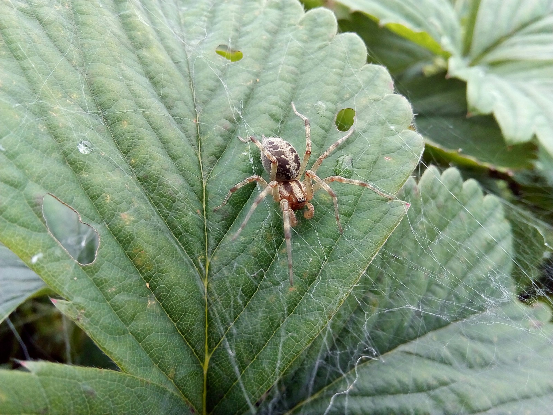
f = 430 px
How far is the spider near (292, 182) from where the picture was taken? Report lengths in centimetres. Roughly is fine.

8

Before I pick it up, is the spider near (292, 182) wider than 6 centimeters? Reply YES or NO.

NO.

